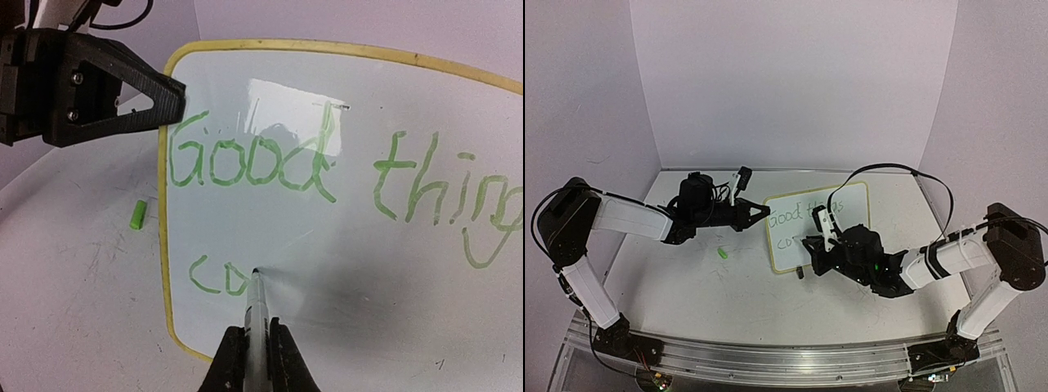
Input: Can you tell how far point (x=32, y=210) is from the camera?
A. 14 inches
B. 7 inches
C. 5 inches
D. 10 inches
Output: A.
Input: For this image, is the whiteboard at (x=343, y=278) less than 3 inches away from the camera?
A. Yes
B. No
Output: B.
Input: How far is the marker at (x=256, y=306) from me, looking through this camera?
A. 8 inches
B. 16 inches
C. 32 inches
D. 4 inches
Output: D.
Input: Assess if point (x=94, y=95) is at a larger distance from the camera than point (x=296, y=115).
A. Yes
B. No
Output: A.
